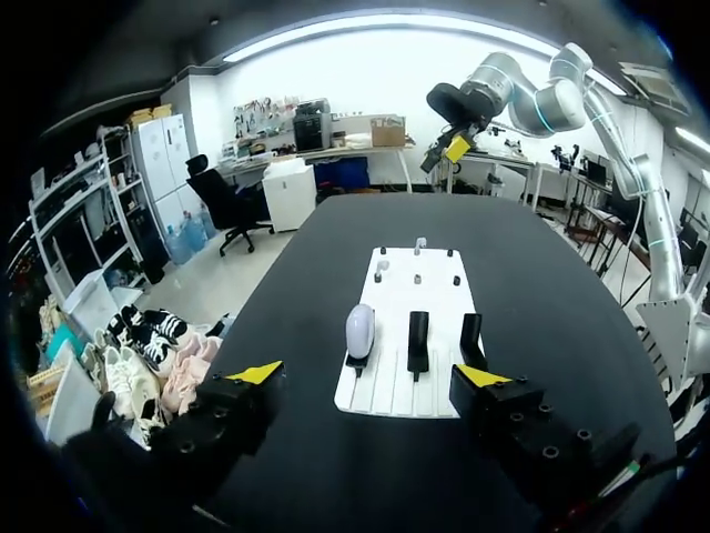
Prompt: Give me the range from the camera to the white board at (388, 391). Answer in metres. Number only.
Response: 0.217

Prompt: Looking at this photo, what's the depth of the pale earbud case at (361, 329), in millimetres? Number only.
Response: 221

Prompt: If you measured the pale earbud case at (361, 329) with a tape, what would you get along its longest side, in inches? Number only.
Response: 2.2

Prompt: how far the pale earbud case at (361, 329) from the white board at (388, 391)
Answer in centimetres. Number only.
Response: 7.1

